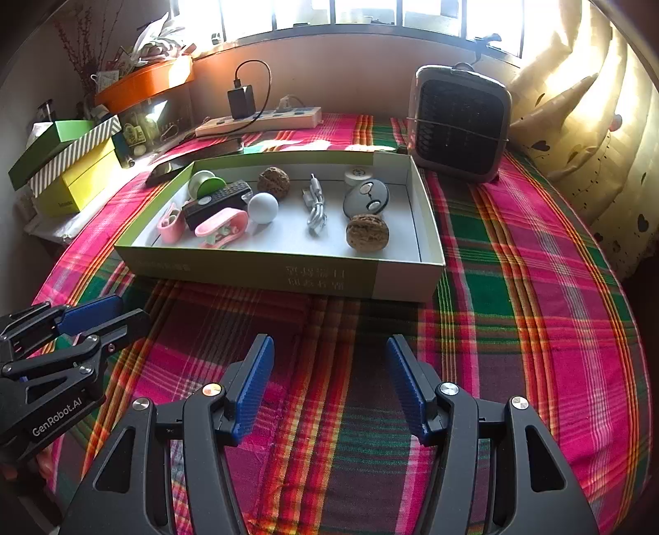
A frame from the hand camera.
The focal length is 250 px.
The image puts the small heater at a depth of 0.21 meters.
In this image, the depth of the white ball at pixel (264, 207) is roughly 0.20 meters.
